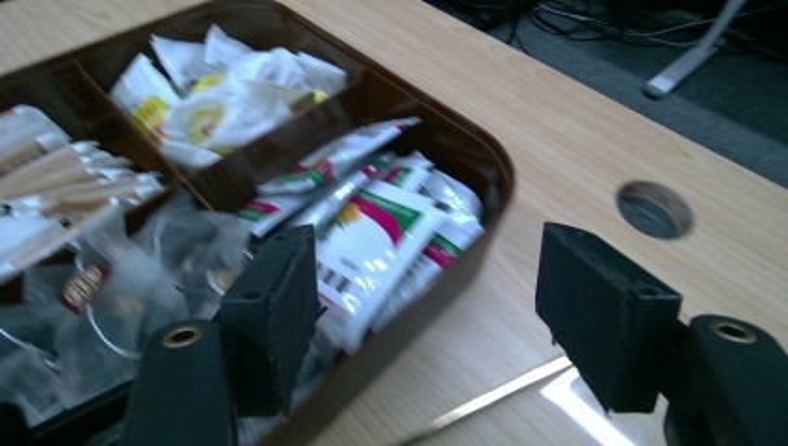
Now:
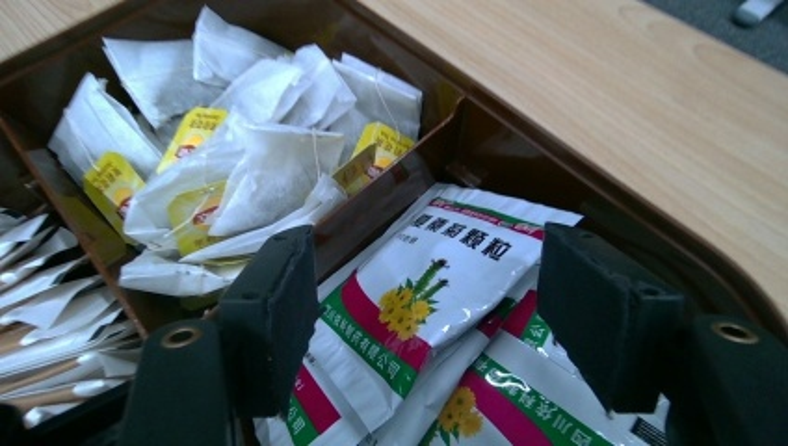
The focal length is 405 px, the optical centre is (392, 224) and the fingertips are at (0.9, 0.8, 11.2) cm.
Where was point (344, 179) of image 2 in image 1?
[294, 109]
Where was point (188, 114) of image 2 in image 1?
[201, 79]
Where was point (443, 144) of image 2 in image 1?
[356, 101]
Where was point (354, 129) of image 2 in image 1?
[304, 92]
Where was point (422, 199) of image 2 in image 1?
[344, 134]
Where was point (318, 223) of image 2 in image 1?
[276, 132]
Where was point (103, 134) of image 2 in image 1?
[147, 88]
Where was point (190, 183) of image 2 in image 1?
[204, 105]
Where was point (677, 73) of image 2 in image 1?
[522, 83]
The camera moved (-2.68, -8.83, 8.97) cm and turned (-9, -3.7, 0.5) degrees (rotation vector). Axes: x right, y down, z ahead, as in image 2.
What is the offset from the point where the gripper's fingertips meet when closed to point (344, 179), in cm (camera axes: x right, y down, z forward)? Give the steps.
Same point in image 1: (294, 109)
Lens distortion: small
With the camera's turn undone = (294, 109) rotated by (9, 3.7, -0.5) degrees = (315, 39)
Disparity in y = 39 - 179 = -140 px
Pixels from centre = 39 - 224 = -185 px
Depth = (focal length * move down - pixels from centre * move ahead) / disparity = (405 * (-8.83) - (-185) * 8.97) / (-140) = (-3576.15 - (-1659.45)) / (-140) = -1916.7 / (-140) = 13.7 cm
Right of the camera = (x - centre x) * depth / focal length = (344 - 392) * 13.7 / 405 = -1.6 cm
Down from the camera = (y - centre y) * depth / focal length = (179 - 224) * 13.7 / 405 = -1.5 cm
Offset = (right, down, depth) - fingertips = (-1.6, -1.5, 13.7) - (0.9, 0.8, 11.2) = (-2.5, -2.3, 2.5) cm
Would the fingertips close on that exact spot? no
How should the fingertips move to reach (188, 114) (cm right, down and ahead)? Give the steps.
Same point in image 1: (201, 79)
Lens distortion: small
With the camera's turn undone = (201, 79) rotated by (9, 3.7, -0.5) degrees = (218, 10)
Disparity in y = 10 - 114 = -104 px
Pixels from centre = 10 - 224 = -214 px
Depth = (focal length * move down - pixels from centre * move ahead) / disparity = (405 * (-8.83) - (-214) * 8.97) / (-104) = (-3576.15 - (-1919.58)) / (-104) = -1656.57 / (-104) = 15.9 cm
Right of the camera = (x - centre x) * depth / focal length = (188 - 392) * 15.9 / 405 = -8.0 cm
Down from the camera = (y - centre y) * depth / focal length = (114 - 224) * 15.9 / 405 = -4.3 cm
Offset = (right, down, depth) - fingertips = (-8.0, -4.3, 15.9) - (0.9, 0.8, 11.2) = (-8.9, -5.1, 4.7) cm
Would the fingertips close on that exact spot? no
